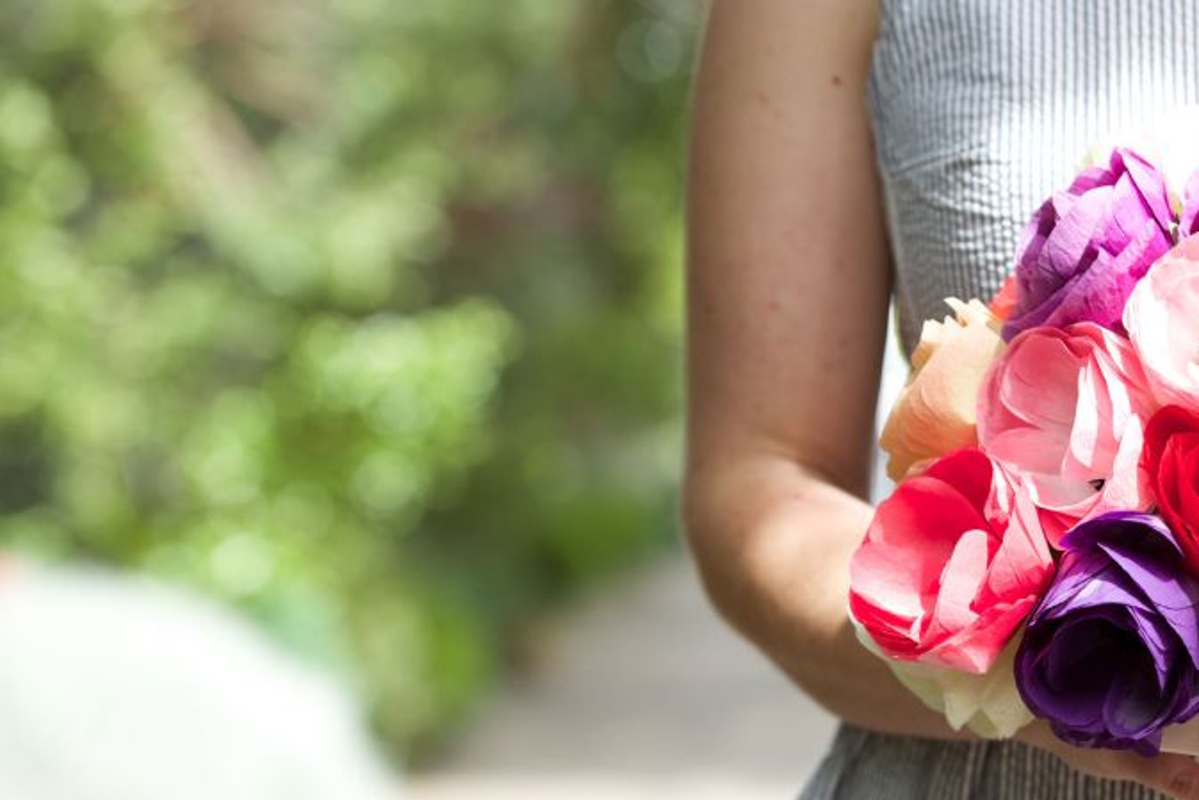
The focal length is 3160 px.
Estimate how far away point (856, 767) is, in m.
1.528
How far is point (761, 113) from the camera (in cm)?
148.5
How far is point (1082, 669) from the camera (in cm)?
118.7
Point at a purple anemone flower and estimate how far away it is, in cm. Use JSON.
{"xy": [1126, 638], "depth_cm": 117.6}
